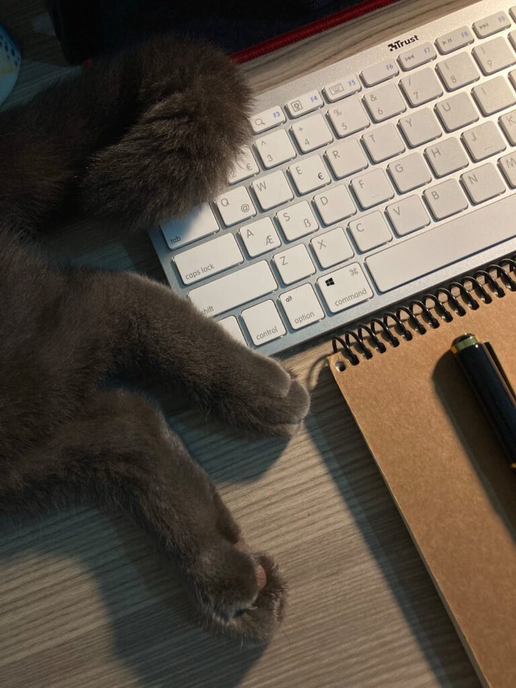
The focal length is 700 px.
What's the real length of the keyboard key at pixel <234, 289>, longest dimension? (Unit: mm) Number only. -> 39
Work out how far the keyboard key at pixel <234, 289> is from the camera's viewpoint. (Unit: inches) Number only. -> 12.8
